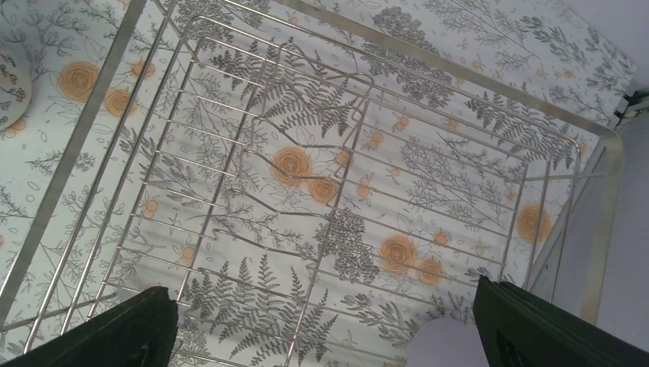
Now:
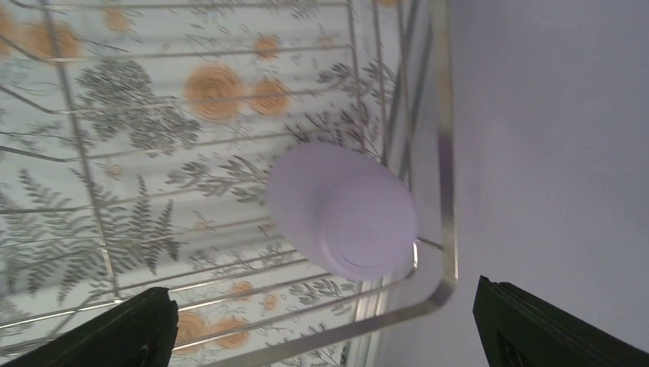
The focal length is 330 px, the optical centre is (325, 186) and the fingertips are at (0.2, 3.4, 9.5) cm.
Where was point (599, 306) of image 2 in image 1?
out of view
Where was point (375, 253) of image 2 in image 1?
out of view
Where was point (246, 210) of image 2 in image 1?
[381, 345]
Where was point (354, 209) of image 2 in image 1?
out of view
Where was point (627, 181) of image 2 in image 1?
out of view
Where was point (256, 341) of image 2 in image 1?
out of view
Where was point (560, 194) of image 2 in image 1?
out of view
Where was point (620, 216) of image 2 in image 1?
out of view
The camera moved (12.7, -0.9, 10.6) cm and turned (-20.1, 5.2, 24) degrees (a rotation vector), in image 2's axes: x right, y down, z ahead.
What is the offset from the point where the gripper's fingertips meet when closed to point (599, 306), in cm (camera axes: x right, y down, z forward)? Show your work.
Same point in image 1: out of view, so can't triangulate
Depth ≈ 17.5 cm
Right of the camera ≈ 14.7 cm
Down from the camera ≈ 6.4 cm
Offset = (right, down, depth) - fingertips = (14.7, 6.4, 17.5) - (0.2, 3.4, 9.5) = (14.5, 3.0, 8.0) cm
Between the fingers? no
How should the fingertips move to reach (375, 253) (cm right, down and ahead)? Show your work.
Same point in image 1: out of view, so can't triangulate
Depth ≈ 15.9 cm
Right of the camera = (x - centre x) * depth / focal length = (375 - 325) * 15.9 / 330 = 2.4 cm
Down from the camera = (y - centre y) * depth / focal length = (253 - 186) * 15.9 / 330 = 3.2 cm
Offset = (right, down, depth) - fingertips = (2.4, 3.2, 15.9) - (0.2, 3.4, 9.5) = (2.2, -0.2, 6.4) cm
Between the fingers? no
